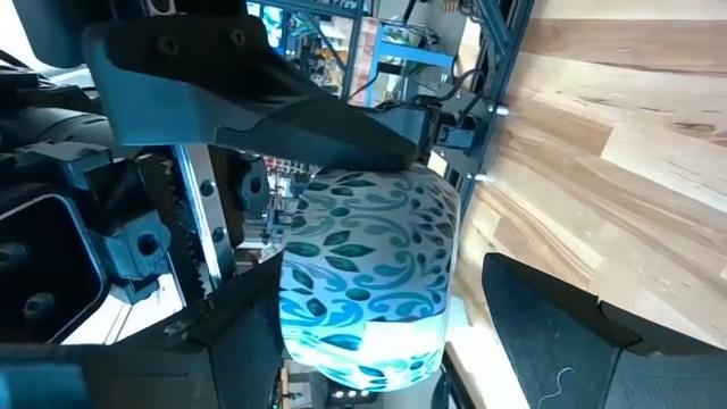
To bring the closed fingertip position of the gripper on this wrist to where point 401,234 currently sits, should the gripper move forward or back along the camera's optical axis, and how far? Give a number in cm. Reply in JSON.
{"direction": "back", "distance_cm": 2.8}

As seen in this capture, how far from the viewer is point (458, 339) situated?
0.63 meters

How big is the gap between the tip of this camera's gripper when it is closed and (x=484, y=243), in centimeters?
51.4

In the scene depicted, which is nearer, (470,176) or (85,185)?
(85,185)

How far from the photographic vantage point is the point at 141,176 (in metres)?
0.12

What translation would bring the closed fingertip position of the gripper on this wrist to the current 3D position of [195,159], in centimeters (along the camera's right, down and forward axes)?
(-7.0, -3.6, 2.1)

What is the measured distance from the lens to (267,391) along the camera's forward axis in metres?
0.07

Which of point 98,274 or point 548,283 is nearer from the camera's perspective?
point 548,283

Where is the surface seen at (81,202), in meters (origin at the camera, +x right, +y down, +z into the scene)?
(-0.093, -0.002, 0.119)

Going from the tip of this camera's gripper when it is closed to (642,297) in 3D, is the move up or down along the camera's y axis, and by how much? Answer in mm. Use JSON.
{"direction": "down", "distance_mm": 63}

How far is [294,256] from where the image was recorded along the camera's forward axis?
8.3 centimetres

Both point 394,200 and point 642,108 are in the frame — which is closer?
point 394,200

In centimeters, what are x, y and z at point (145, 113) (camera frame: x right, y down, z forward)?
(-5.8, -2.5, 9.7)

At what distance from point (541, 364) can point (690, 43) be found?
0.37 m

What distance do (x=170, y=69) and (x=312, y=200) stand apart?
0.06 m

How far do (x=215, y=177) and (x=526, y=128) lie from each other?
467 millimetres

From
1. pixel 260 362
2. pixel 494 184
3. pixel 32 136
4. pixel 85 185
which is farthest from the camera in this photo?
pixel 494 184

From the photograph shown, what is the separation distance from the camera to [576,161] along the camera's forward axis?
419mm

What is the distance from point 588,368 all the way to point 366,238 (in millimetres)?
48

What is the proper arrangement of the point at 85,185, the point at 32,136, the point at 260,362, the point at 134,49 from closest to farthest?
the point at 260,362 < the point at 134,49 < the point at 85,185 < the point at 32,136

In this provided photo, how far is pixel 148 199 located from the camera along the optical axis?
127 mm

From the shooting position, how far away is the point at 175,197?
5.28 inches

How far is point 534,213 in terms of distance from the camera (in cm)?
48.0

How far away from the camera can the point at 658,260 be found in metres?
0.32

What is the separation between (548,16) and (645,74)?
0.18 m

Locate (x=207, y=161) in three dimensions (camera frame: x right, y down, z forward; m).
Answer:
(-0.058, -0.017, 0.135)

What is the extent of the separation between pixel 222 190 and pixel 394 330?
0.333 feet
